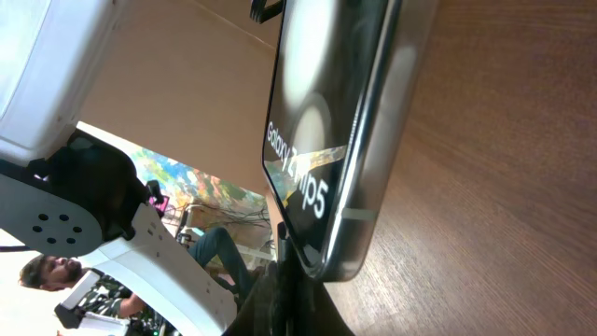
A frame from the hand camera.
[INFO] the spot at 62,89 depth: 19.6 cm
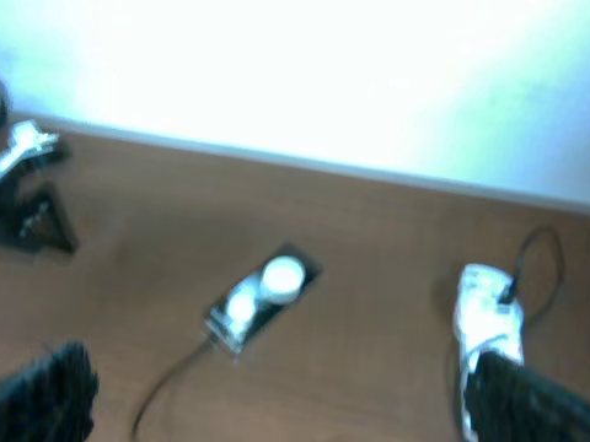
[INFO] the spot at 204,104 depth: 67.9 cm
